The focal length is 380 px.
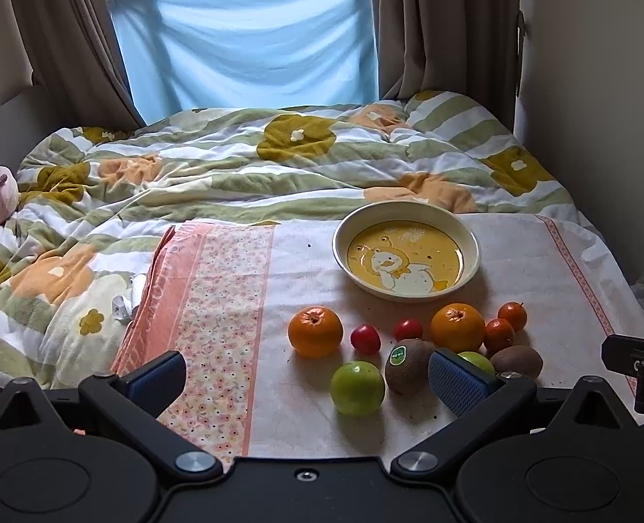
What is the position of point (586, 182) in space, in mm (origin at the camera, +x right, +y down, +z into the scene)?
(902, -271, 1035)

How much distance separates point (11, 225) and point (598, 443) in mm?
1289

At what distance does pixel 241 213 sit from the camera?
3.156 ft

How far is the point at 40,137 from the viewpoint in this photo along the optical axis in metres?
1.22

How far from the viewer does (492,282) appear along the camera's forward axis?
0.48 m

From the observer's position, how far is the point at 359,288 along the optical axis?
1.595ft

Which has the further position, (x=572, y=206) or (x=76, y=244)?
(x=76, y=244)

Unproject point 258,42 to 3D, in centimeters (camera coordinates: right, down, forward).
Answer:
(-27.3, -97.3, 145.5)

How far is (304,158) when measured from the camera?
1.09 m

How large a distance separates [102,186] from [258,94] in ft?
2.83

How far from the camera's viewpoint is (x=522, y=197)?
90.2 cm

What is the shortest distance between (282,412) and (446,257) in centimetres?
30.5

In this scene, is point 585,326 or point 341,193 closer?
point 585,326

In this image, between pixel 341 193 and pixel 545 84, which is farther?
pixel 545 84

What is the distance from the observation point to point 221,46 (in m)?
1.45

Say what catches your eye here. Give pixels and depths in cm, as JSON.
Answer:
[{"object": "white cloth", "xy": [312, 261], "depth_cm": 53.1}, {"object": "flowered duvet", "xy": [261, 159], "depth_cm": 113.9}, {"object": "cream plate", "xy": [462, 233], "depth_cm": 51.7}, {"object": "blue sheet", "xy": [252, 48], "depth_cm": 147.3}]

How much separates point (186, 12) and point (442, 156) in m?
1.27

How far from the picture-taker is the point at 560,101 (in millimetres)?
1085
